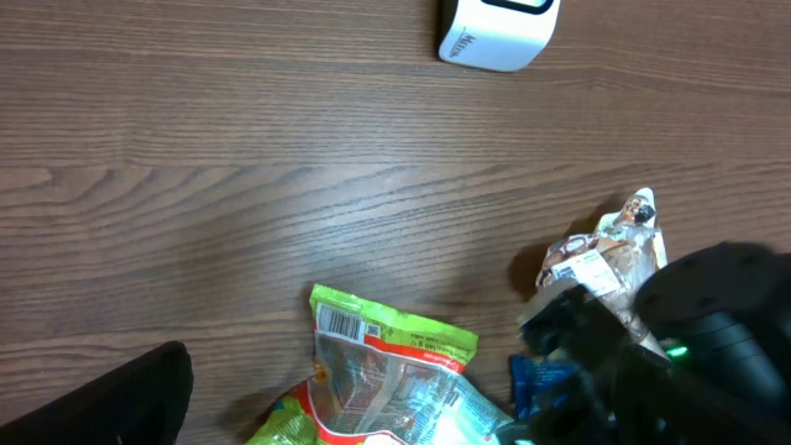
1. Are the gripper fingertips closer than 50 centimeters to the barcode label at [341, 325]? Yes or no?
Yes
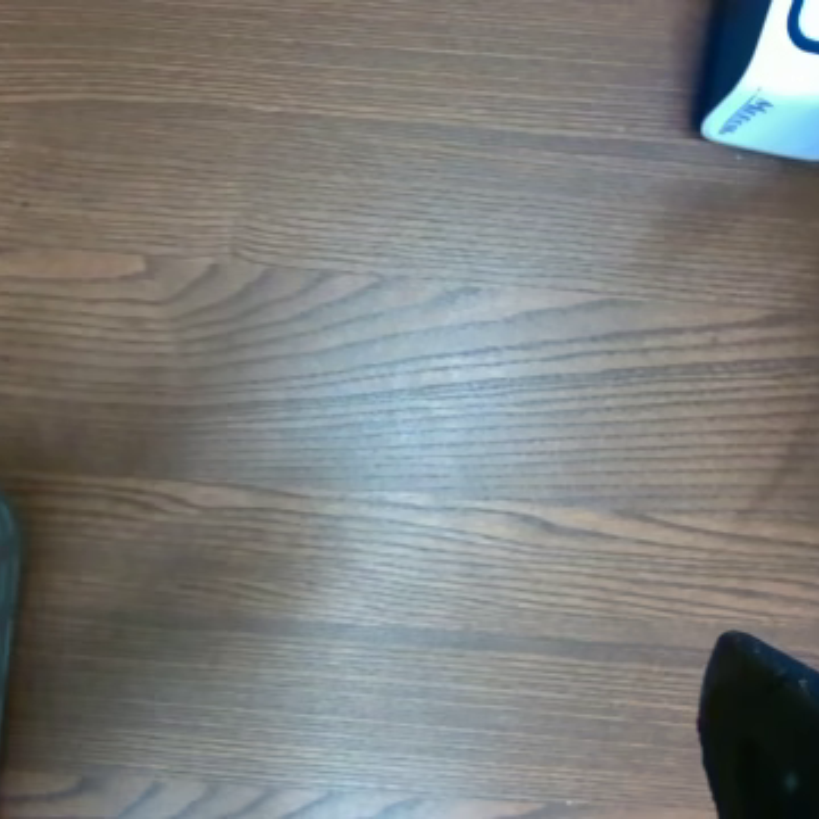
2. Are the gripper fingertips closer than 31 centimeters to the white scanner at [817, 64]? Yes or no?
No
